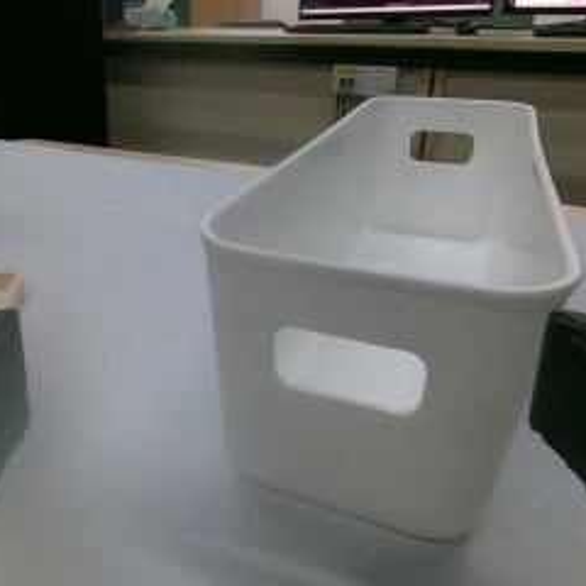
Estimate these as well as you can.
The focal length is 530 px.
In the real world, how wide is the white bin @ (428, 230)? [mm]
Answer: It measures about 90mm.
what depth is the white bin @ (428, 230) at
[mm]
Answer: About 374mm.
